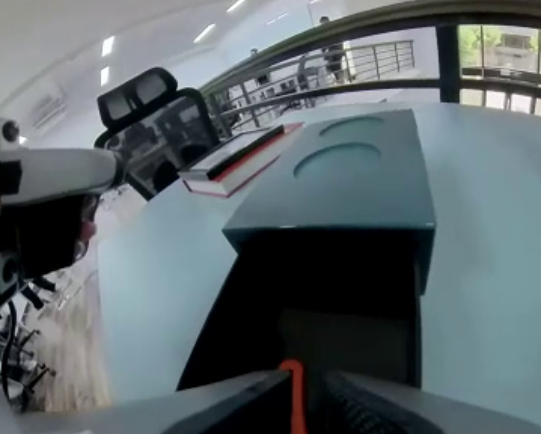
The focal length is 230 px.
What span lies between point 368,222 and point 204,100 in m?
1.145

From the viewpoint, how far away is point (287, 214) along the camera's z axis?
0.160m

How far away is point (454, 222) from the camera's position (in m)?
0.173

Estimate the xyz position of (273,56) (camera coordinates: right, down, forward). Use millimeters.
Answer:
(-8, -681, 899)

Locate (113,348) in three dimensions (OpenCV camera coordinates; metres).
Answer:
(-0.196, 0.147, 0.224)

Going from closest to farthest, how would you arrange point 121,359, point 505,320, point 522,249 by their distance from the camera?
1. point 505,320
2. point 522,249
3. point 121,359

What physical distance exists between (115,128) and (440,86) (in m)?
1.146

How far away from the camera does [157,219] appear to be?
492 mm

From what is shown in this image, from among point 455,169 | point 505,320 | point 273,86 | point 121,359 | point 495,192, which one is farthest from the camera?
point 273,86

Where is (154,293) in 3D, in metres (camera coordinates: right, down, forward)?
(-0.154, 0.093, 0.276)

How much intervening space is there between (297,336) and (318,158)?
0.163 m

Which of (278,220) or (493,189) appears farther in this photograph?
(493,189)

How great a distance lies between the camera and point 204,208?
0.418 meters

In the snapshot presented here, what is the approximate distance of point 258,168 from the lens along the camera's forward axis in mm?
443

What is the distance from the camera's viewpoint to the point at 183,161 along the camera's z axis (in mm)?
1016

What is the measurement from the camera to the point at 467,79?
45.0 centimetres

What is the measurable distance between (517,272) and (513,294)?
2.4 cm

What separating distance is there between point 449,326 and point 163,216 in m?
0.520

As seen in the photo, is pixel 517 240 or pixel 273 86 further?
pixel 273 86

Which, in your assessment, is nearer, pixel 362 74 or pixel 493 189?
pixel 493 189

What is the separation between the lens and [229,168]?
0.421m

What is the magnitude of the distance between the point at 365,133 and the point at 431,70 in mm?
6962

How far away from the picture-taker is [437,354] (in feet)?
0.322
